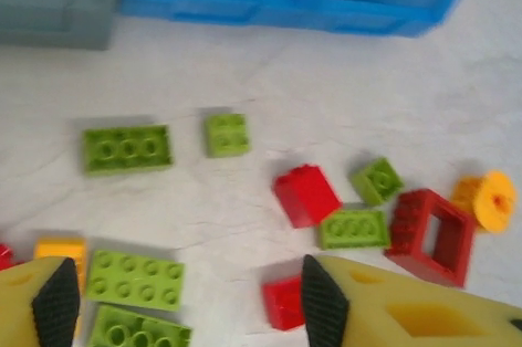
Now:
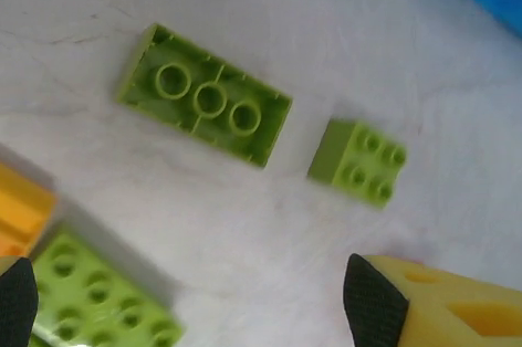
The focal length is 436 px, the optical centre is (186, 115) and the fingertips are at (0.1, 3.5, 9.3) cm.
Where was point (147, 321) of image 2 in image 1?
[162, 267]
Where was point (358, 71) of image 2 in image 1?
[201, 91]
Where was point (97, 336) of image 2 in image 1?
[141, 288]
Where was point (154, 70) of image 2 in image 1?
[95, 151]
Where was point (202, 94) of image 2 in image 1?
[125, 147]
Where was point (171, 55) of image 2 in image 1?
[100, 139]
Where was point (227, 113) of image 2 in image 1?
[142, 149]
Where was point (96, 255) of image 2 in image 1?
[119, 251]
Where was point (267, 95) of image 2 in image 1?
[156, 130]
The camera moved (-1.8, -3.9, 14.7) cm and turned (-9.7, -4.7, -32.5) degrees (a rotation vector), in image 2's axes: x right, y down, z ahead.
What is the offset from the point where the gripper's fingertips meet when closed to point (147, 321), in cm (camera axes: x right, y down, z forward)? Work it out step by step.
In image 1: (162, 267)
Lens distortion: small
Without the rotation = (162, 267) rotated by (9.7, 4.7, 32.5) degrees = (142, 166)
Disparity in y = 166 − 321 = -155 px
Pixels from centre = 166 − 115 = 51 px
Depth = (focal length × move down − pixels from centre × move ahead) / disparity = (436 × (-3.9) − 51 × 14.7) / (-155) = (-1700.4 − 749.7) / (-155) = -2450.1 / (-155) = 15.8 cm
Right of the camera = (x − centre x) × depth / focal length = (147 − 186) × 15.8 / 436 = -1.4 cm
Down from the camera = (y − centre y) × depth / focal length = (321 − 115) × 15.8 / 436 = 7.5 cm
Offset = (right, down, depth) − fingertips = (-1.4, 7.5, 15.8) − (0.1, 3.5, 9.3) = (-1.5, 4.0, 6.5) cm
Would the fingertips close on that exact spot? no
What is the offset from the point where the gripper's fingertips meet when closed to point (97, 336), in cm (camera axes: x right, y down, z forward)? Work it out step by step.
In image 1: (141, 288)
Lens distortion: small
Without the rotation = (141, 288) rotated by (9.7, 4.7, 32.5) degrees = (115, 171)
Disparity in y = 171 − 336 = -165 px
Pixels from centre = 171 − 115 = 56 px
Depth = (focal length × move down − pixels from centre × move ahead) / disparity = (436 × (-3.9) − 56 × 14.7) / (-165) = (-1700.4 − 823.2) / (-165) = -2523.6 / (-165) = 15.3 cm
Right of the camera = (x − centre x) × depth / focal length = (97 − 186) × 15.3 / 436 = -3.1 cm
Down from the camera = (y − centre y) × depth / focal length = (336 − 115) × 15.3 / 436 = 7.8 cm
Offset = (right, down, depth) − fingertips = (-3.1, 7.8, 15.3) − (0.1, 3.5, 9.3) = (-3.2, 4.3, 6.0) cm
Would the fingertips close on that exact spot? no
